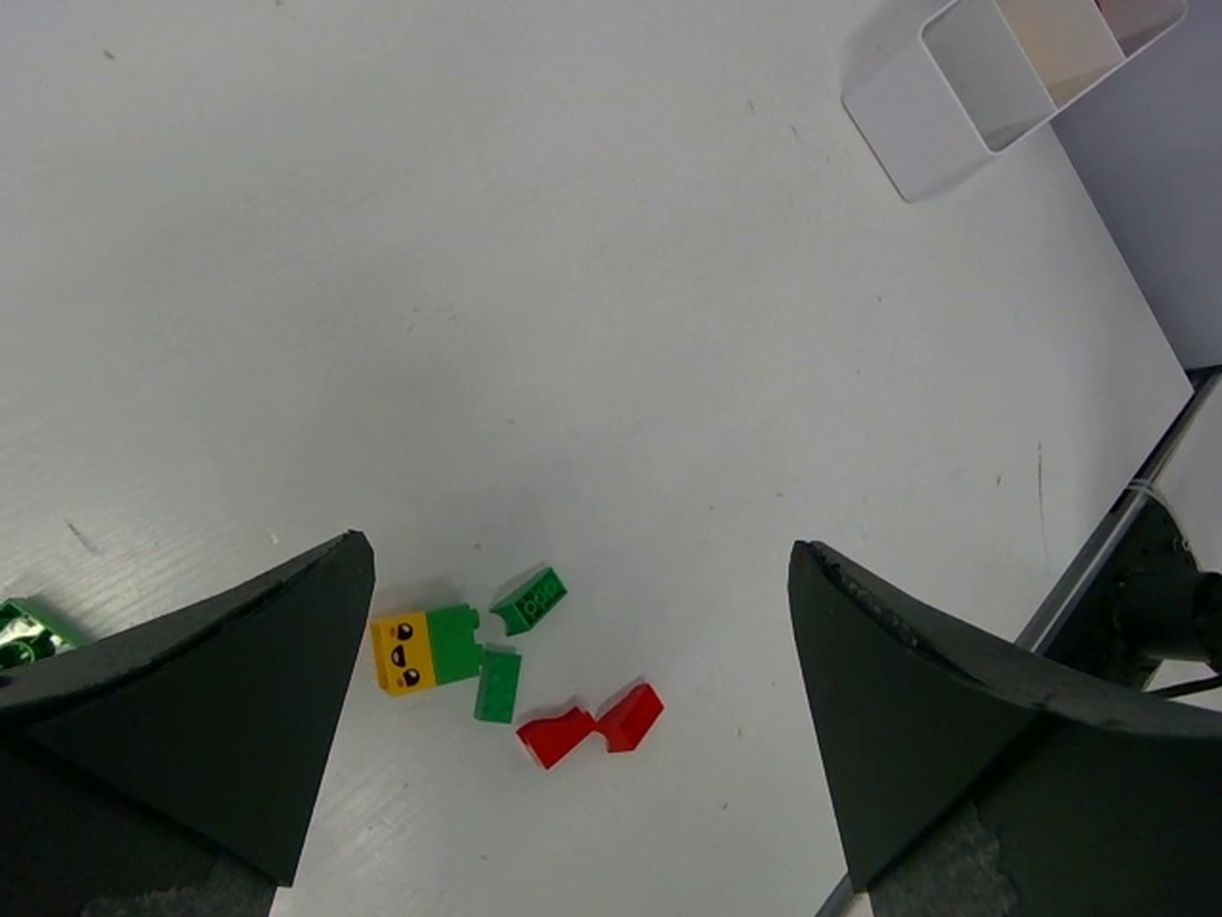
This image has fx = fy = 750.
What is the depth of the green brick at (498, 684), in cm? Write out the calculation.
Real span ~ 3.2 cm
Opposite edges: (492, 720), (504, 650)
Span in pixels = sqrt((504 - 492)**2 + (720 - 650)**2) = 71 px
Distance from the camera = focal length * real span / span in pixels = 750 * 3.2 / 71 = 33.8 cm
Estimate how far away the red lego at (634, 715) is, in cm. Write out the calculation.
Real span ~ 3.4 cm
Opposite edges: (607, 743), (656, 695)
Span in pixels = sqrt((656 - 607)**2 + (743 - 695)**2) = 69 px
Distance from the camera = focal length * real span / span in pixels = 750 * 3.4 / 69 = 37.0 cm
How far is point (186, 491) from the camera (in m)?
0.310
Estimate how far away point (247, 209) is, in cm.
33.6
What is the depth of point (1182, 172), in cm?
60.4
